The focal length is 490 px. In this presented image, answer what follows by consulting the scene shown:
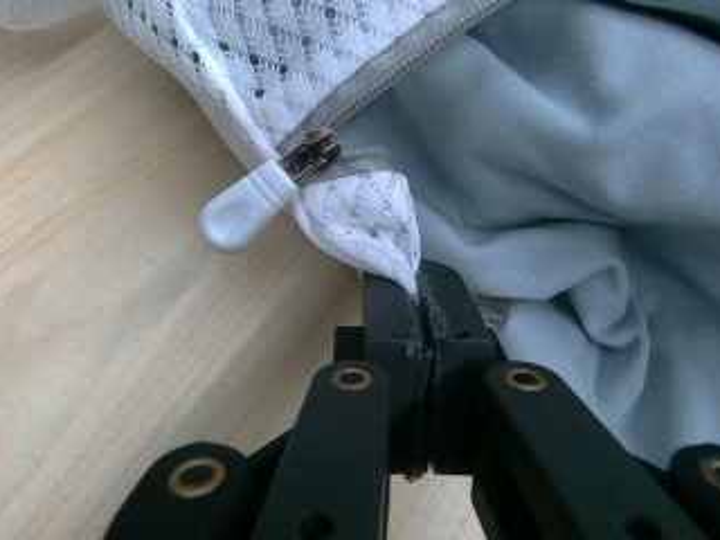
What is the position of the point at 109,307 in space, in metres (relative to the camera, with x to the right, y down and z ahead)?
(-0.065, 0.010, 0.127)

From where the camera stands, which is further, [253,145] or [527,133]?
[527,133]

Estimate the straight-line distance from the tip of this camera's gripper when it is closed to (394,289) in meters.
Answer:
0.027

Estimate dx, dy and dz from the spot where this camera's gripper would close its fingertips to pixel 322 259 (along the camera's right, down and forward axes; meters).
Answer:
(-0.021, -0.010, 0.029)

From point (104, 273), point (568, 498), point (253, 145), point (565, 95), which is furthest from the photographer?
point (104, 273)

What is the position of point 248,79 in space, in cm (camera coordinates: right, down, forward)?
(-2.2, -3.8, 9.8)

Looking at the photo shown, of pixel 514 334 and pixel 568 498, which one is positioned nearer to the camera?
pixel 568 498

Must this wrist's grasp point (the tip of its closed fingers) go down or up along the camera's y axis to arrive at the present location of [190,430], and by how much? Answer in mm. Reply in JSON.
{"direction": "down", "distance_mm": 31}

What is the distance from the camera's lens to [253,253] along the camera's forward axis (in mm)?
139

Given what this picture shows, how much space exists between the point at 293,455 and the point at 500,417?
0.087 ft

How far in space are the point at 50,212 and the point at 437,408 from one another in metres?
0.119

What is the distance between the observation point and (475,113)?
0.365ft

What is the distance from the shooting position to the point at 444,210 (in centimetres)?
11.1

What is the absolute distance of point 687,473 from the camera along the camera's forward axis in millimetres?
55

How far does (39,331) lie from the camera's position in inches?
4.77

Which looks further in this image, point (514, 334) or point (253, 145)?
point (514, 334)

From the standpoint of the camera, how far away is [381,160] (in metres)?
0.088

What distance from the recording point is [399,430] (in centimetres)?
7.7

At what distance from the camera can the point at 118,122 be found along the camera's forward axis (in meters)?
0.149

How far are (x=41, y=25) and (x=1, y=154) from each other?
50 mm

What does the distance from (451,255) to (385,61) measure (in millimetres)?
42

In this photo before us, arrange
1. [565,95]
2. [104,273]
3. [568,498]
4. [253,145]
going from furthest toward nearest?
[104,273], [565,95], [253,145], [568,498]

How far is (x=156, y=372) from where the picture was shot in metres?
0.122

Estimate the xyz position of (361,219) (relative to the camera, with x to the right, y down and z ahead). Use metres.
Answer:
(0.000, -0.009, 0.086)

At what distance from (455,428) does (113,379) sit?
8.7cm

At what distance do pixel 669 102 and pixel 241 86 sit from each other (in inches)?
3.44

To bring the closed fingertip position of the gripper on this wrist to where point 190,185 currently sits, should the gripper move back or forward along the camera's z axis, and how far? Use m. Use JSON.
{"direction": "forward", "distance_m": 0.031}
